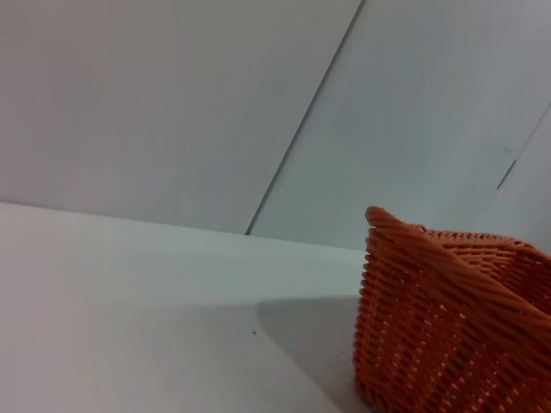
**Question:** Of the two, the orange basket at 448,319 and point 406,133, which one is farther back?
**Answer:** point 406,133

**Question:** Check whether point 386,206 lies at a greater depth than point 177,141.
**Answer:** yes

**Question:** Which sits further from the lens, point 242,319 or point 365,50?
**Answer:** point 365,50

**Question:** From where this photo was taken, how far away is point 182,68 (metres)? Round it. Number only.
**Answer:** 0.33

